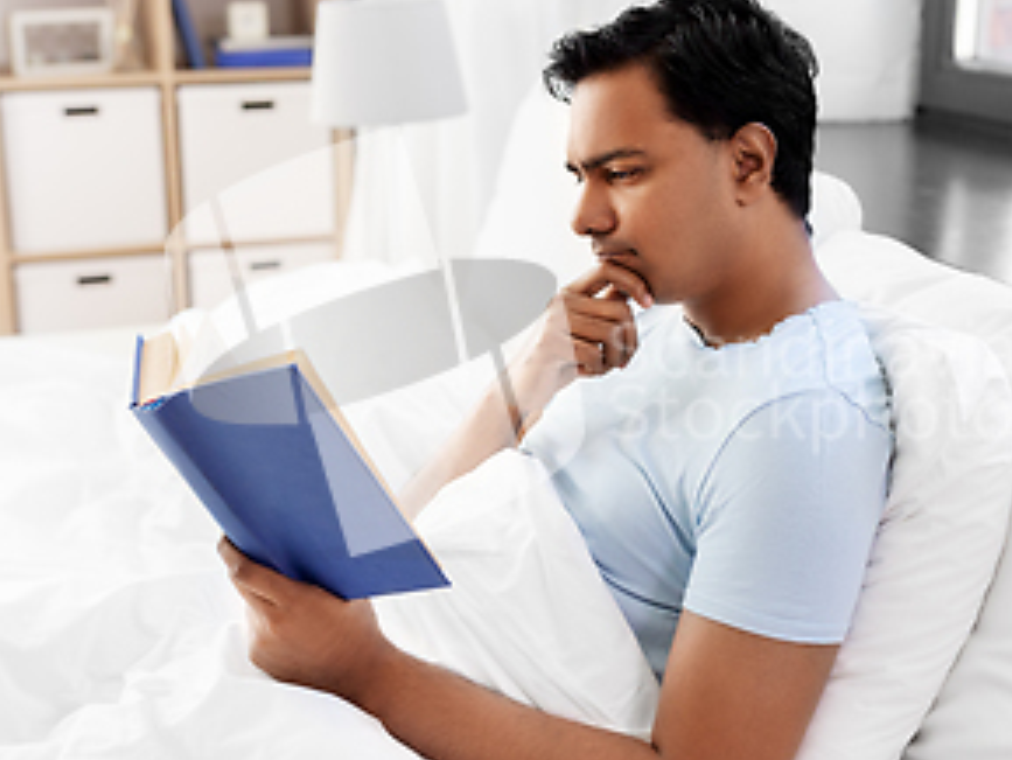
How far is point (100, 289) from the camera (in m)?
3.184
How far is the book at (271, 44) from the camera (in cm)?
323.6
